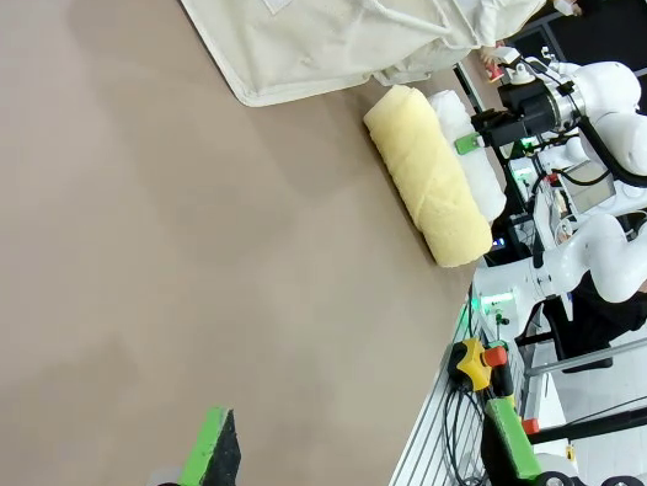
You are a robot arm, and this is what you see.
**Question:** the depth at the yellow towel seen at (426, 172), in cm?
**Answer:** 48.9

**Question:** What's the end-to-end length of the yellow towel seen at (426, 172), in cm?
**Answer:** 21.7

